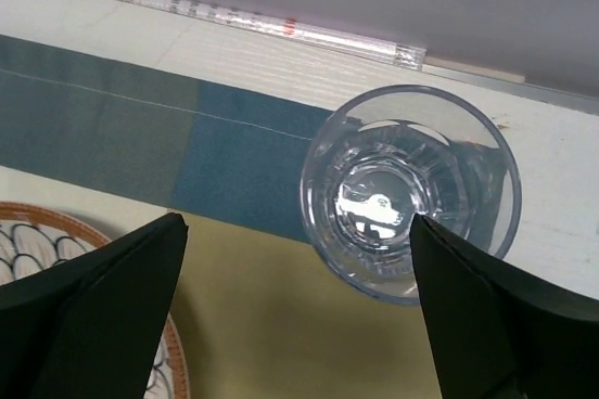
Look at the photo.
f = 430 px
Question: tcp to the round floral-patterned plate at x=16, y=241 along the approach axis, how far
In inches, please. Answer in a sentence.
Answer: To be level with the round floral-patterned plate at x=16, y=241, the gripper must still advance 1.4 in.

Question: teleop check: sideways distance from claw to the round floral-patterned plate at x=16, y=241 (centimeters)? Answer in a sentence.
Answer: The side offset from the fingertips to the round floral-patterned plate at x=16, y=241 works out to 15.6 cm to the left.

